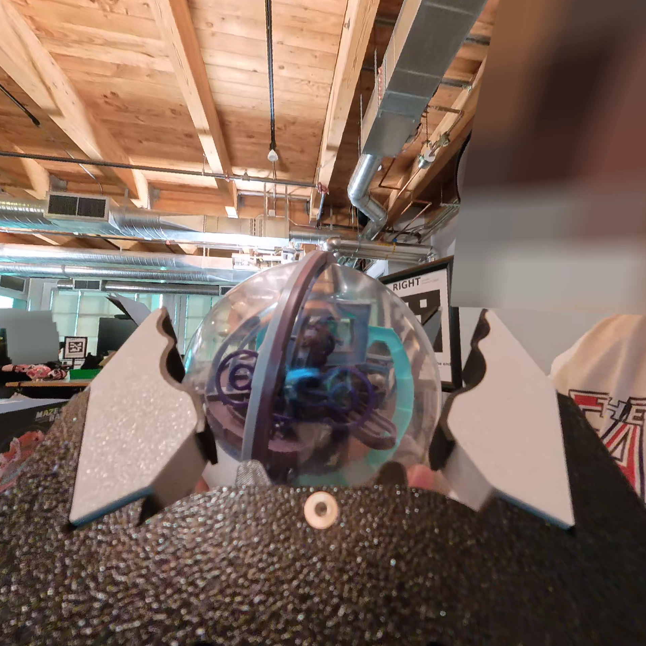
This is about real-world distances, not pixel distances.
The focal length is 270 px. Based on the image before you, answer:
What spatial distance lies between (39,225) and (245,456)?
5.00 meters

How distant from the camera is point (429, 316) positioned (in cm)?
67.1

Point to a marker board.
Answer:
(420, 315)

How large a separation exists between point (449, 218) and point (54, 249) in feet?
22.07

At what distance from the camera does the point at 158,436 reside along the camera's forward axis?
0.07m

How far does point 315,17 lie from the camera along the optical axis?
2019 mm

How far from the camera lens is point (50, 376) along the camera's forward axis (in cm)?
318.4

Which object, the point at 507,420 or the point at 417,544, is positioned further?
the point at 507,420

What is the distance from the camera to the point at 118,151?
127.71 inches

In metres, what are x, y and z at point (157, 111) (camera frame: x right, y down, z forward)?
(-1.687, -2.156, 2.799)

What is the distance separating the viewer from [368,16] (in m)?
1.71

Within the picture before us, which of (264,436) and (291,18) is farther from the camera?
(291,18)

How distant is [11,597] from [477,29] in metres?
3.31

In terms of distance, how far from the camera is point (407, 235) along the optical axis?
4497mm

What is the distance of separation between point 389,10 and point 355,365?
9.697 ft

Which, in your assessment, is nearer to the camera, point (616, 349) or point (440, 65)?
point (616, 349)

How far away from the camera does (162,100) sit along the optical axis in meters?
2.69

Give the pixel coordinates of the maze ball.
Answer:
[311, 367]

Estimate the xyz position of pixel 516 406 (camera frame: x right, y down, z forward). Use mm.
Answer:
(53, 23, 75)

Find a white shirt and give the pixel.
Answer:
(602, 403)
